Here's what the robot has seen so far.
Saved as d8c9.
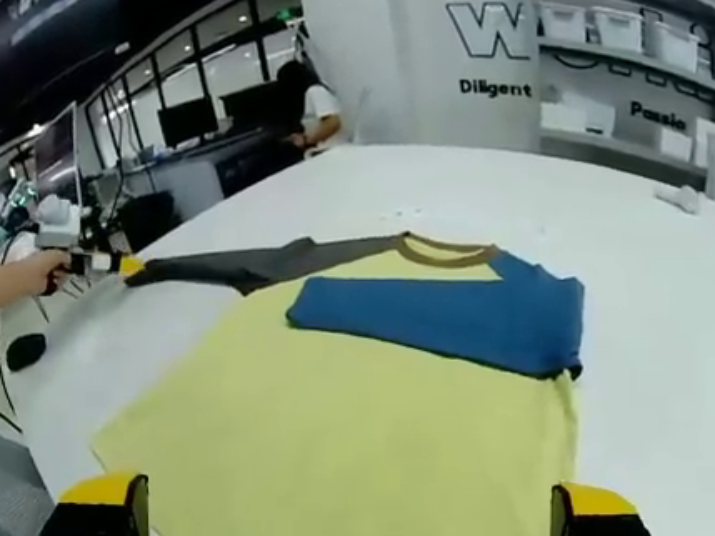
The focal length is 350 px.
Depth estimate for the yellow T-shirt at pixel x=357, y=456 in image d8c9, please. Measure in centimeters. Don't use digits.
Twenty-one centimetres

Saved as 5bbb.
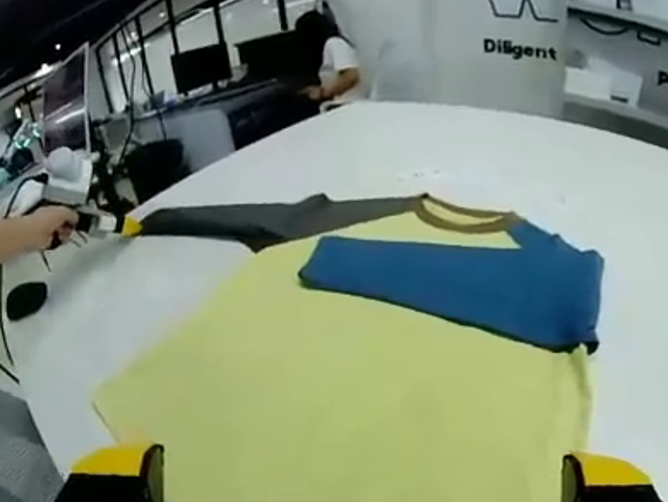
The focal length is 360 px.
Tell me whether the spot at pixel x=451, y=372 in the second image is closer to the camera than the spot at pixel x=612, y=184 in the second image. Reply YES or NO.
YES

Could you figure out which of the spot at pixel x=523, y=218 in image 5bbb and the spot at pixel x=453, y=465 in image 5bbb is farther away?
The spot at pixel x=523, y=218 in image 5bbb

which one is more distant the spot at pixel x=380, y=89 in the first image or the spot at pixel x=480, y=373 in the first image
The spot at pixel x=380, y=89 in the first image

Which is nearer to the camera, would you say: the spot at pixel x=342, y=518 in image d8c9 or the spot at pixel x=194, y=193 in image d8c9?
The spot at pixel x=342, y=518 in image d8c9

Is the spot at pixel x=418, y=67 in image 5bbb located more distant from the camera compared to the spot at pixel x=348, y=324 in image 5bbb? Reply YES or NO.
YES

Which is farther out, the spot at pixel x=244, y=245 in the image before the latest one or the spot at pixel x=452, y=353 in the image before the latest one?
The spot at pixel x=244, y=245 in the image before the latest one

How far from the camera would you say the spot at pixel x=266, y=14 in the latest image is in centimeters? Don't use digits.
Three hundred thirty-one centimetres

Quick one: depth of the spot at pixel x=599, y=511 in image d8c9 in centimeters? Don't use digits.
Six centimetres

